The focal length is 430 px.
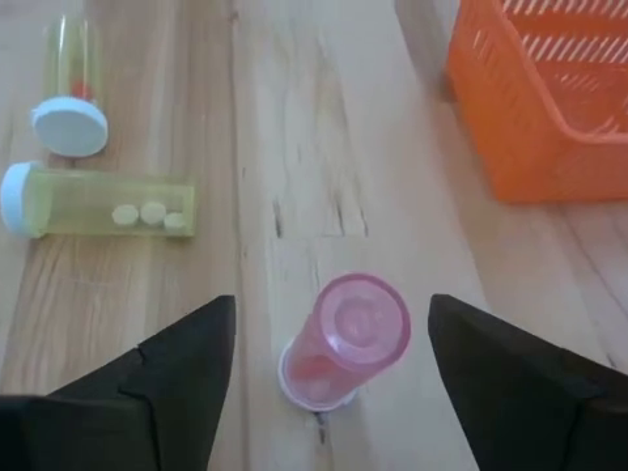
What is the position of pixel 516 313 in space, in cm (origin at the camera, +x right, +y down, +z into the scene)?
(8.1, 3.1, 17.3)

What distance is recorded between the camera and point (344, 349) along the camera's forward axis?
91 millimetres

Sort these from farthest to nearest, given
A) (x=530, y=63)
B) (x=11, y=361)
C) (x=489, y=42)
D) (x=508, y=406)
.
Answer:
(x=489, y=42)
(x=530, y=63)
(x=11, y=361)
(x=508, y=406)

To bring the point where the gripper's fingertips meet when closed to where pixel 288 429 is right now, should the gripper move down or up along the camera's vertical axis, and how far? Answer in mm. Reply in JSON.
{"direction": "down", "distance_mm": 44}

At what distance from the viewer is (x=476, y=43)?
192 mm

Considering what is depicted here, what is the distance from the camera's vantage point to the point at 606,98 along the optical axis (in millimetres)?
245

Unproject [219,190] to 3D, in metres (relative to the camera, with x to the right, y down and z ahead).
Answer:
(-0.040, -0.019, 0.176)

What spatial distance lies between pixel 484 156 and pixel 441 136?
0.92 inches

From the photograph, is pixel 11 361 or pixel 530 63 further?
pixel 530 63

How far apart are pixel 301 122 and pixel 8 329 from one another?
0.144 m

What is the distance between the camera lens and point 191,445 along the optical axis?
74 mm

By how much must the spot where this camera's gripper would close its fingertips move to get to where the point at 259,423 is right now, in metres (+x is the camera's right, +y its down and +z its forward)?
(-0.023, 0.042, 0.028)

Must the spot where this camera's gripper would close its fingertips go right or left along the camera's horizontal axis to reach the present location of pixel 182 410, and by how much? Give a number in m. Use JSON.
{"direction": "left", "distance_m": 0.027}

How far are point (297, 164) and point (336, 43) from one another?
88 millimetres

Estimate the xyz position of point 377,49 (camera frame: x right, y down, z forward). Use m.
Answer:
(0.035, -0.103, 0.237)

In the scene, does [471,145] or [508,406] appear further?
[471,145]

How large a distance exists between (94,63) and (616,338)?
0.260 meters

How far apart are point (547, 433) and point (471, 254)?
123 mm

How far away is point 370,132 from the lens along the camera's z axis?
207mm

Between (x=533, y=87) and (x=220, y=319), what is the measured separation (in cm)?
13.7

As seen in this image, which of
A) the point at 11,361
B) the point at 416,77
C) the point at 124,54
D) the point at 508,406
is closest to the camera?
the point at 508,406

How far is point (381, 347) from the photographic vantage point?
92mm

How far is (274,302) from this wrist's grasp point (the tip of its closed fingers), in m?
0.052

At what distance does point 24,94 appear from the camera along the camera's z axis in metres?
0.183

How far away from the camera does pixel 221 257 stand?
0.533 ft

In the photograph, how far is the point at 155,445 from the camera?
0.060 meters

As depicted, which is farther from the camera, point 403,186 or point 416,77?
point 416,77
